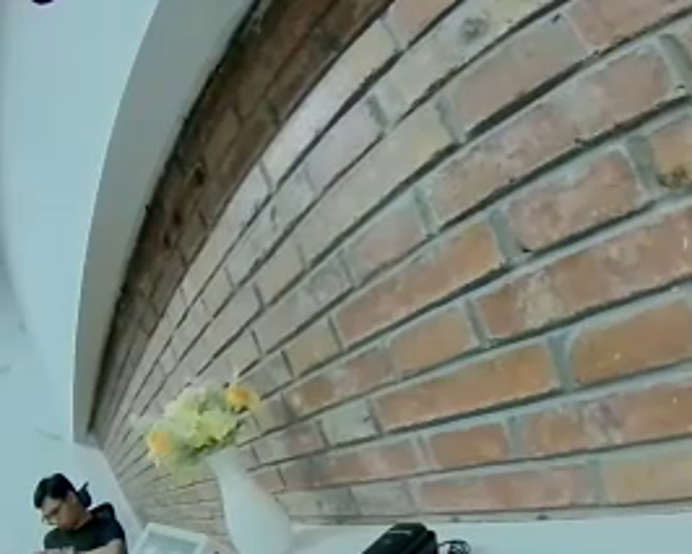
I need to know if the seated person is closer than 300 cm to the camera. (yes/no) yes
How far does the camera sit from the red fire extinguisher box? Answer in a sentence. I'd need a view that shows the red fire extinguisher box, and this one doesn't.
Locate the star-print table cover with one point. The camera can't see the star-print table cover from here.
